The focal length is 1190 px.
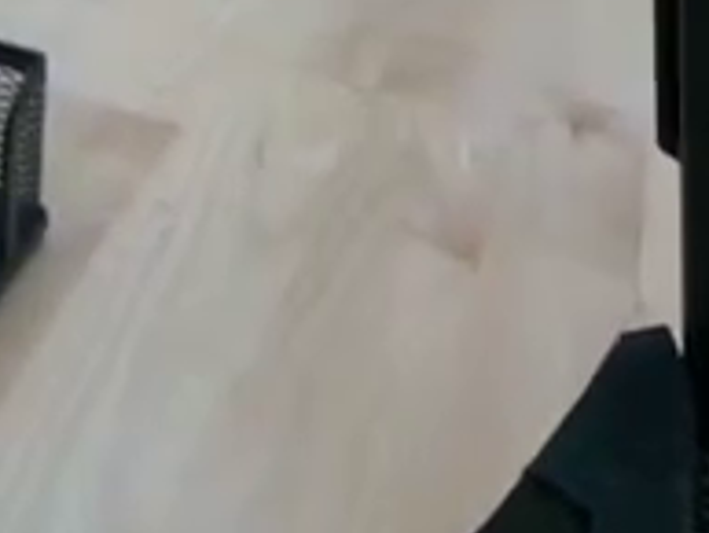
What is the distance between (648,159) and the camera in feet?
1.274

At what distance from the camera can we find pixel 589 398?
9.1cm

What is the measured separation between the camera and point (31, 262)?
31.2 centimetres

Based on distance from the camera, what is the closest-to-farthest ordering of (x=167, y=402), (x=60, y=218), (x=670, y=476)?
(x=670, y=476), (x=167, y=402), (x=60, y=218)

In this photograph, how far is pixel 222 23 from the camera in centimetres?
40.2

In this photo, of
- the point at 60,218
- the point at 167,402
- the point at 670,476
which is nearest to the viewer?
the point at 670,476

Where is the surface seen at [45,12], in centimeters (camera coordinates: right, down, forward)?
(-9.2, -7.9, 39.0)

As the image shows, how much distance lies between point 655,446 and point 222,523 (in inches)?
7.67

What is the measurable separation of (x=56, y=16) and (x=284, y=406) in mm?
165

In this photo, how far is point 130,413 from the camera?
0.283 m

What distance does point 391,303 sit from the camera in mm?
321

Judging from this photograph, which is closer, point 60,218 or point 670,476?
point 670,476

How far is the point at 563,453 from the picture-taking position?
0.082 meters

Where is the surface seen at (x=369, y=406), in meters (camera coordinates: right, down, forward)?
(0.005, 0.033, 0.294)

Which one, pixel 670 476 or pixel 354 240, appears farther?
pixel 354 240

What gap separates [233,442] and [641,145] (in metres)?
0.185

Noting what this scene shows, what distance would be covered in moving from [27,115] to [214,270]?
0.061 metres

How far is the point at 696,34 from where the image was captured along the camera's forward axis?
85 millimetres

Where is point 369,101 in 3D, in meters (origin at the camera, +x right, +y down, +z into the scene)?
(0.006, -0.053, 0.385)

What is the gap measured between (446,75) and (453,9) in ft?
0.142

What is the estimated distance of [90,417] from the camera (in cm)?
28.0
